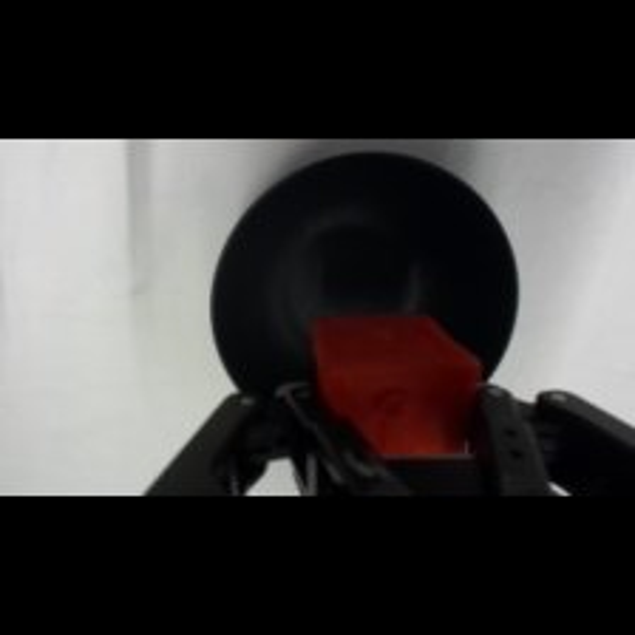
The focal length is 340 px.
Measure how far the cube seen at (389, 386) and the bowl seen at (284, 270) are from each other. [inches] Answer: 5.8
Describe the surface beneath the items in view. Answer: The surface is white or pale grey, with a few faint creases like those of cloth.
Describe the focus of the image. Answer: Soft and slightly blurry
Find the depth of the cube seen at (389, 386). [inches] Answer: 4.4
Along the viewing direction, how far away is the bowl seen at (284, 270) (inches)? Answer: 9.4
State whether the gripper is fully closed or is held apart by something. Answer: Held apart, around a red block
